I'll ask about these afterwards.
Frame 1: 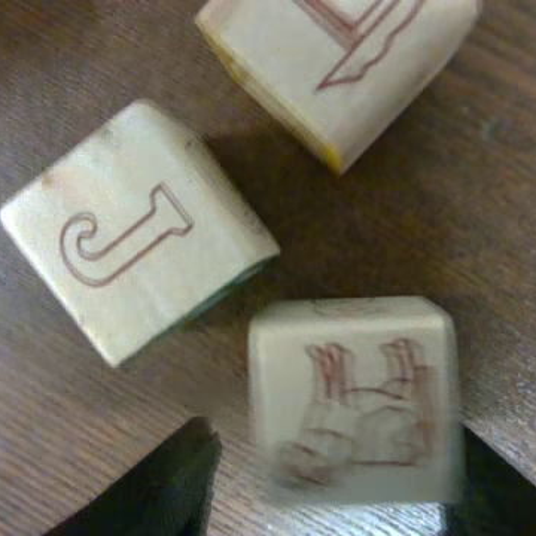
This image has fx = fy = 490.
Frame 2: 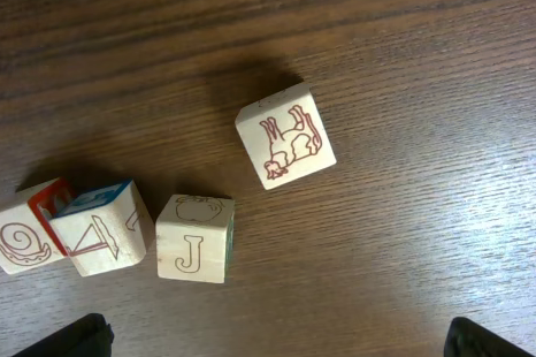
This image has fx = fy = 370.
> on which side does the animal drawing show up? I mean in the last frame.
left
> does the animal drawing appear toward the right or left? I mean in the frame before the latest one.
right
